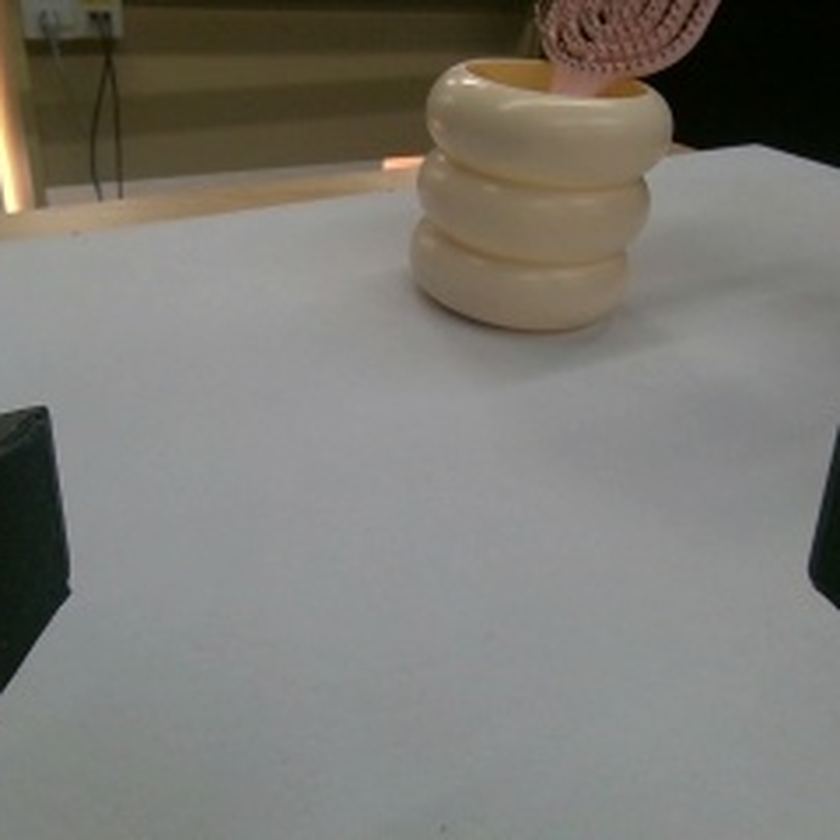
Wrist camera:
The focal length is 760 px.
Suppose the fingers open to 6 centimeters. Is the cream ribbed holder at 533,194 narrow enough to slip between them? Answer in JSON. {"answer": false}
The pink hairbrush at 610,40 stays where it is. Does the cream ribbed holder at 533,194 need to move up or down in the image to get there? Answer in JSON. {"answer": "up"}
